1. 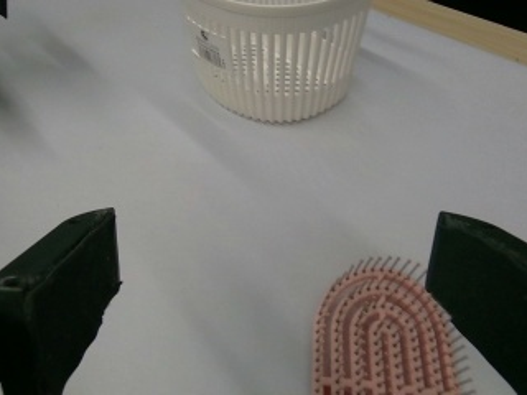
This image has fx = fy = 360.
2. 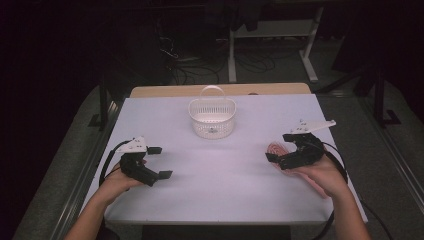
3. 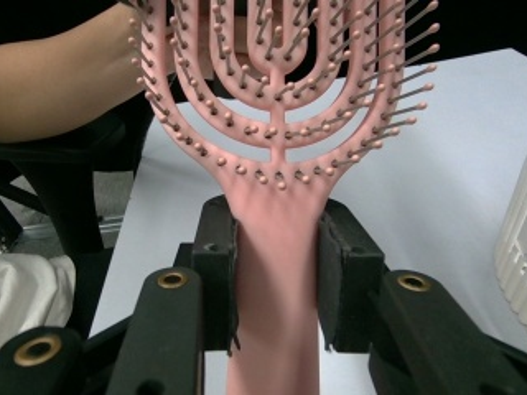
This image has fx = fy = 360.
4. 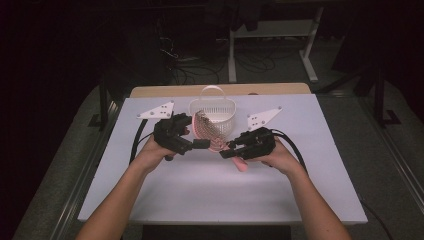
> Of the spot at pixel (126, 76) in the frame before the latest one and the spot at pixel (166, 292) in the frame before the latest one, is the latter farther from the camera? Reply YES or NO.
NO
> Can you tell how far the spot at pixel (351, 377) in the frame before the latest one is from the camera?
0.206m
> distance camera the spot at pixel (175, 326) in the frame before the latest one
0.055m
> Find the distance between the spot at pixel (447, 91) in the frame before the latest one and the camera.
0.445m
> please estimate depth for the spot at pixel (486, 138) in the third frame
0.362m
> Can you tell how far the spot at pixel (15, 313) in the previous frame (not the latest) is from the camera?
0.282m
